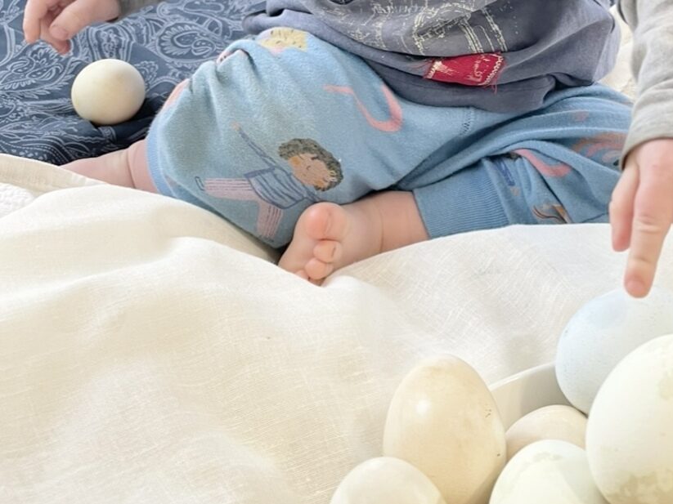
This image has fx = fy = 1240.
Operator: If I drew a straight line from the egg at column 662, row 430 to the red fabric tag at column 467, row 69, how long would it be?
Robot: Straight line: 17.0in.
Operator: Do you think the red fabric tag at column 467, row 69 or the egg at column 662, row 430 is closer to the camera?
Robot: the egg
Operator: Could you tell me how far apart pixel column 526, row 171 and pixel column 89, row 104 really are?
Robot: Estimated: 12.3in.
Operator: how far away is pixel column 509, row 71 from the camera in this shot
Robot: Its depth is about 29.7in.
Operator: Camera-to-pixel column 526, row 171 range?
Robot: Roughly 29.3in from the viewpoint.
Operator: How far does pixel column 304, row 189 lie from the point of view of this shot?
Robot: Its depth is about 28.7in.
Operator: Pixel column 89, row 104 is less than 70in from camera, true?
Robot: yes
